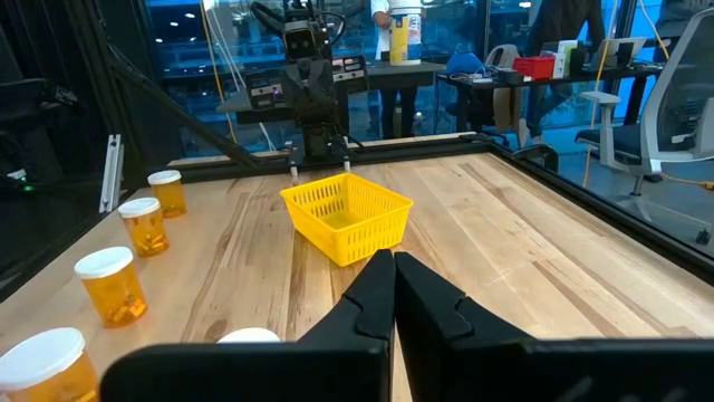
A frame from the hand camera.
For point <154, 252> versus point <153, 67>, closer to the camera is point <154, 252>.
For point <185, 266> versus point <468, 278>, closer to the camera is point <468, 278>.
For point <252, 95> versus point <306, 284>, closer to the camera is point <306, 284>.
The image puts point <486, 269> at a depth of 15.3 inches.
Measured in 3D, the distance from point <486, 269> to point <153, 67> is 128.4 inches.
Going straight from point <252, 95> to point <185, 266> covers 10.7 inches.
